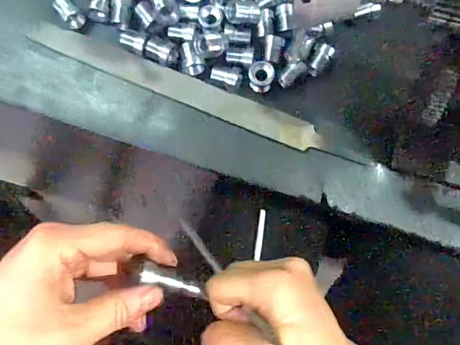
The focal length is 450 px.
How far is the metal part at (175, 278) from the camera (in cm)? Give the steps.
Edge pixels: (138, 271), (204, 288)
Physical size ≈ 4.1 cm
Size in the image = √((204 - 138)² + (288 - 271)²) = 68 px
Distance = focal length · physical size / size in the image = 450 · 4.1 / 68 = 27.1 cm
